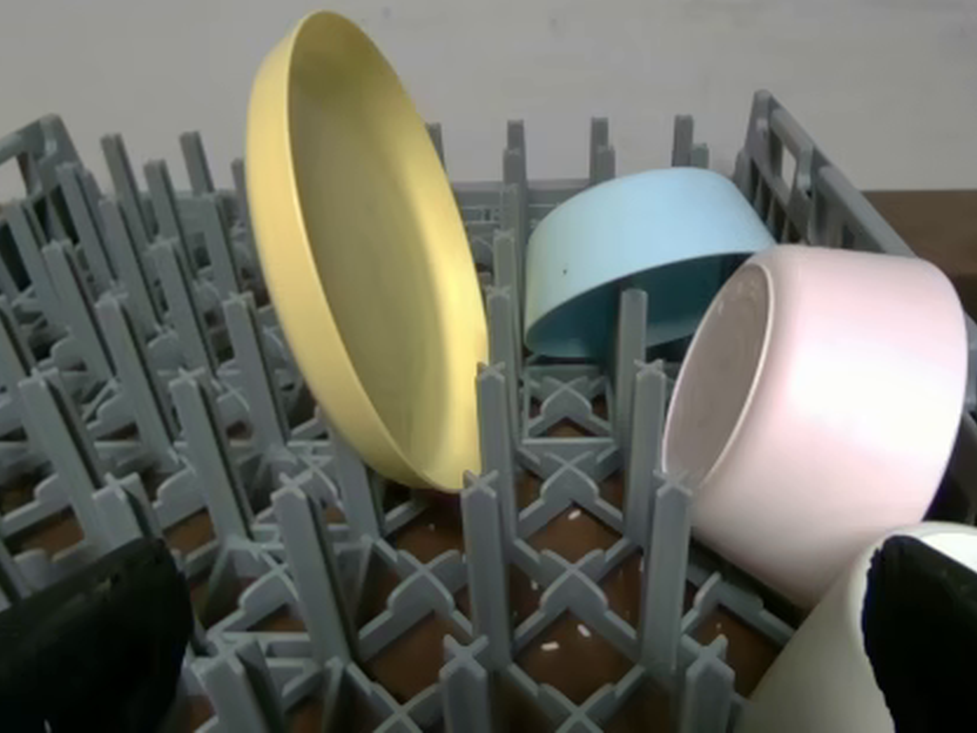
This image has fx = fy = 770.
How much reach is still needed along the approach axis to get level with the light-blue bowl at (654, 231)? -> 21.1 cm from the fingertips.
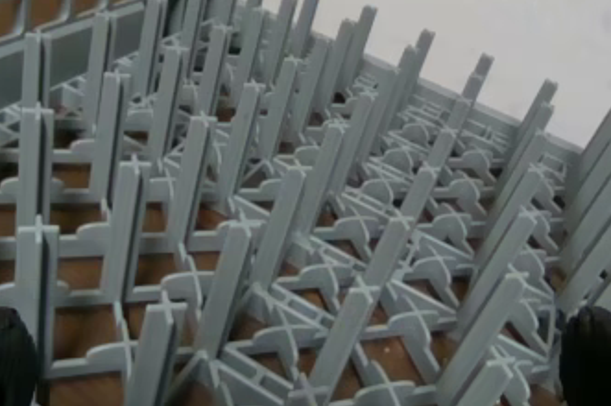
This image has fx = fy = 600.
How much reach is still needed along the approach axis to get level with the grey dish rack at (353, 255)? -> 22.3 cm from the fingertips.
